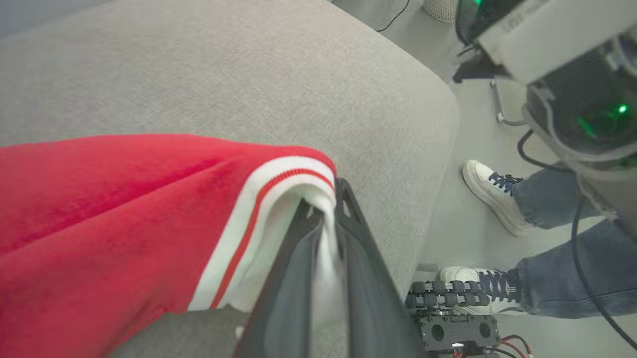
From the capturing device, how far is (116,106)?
0.178 m
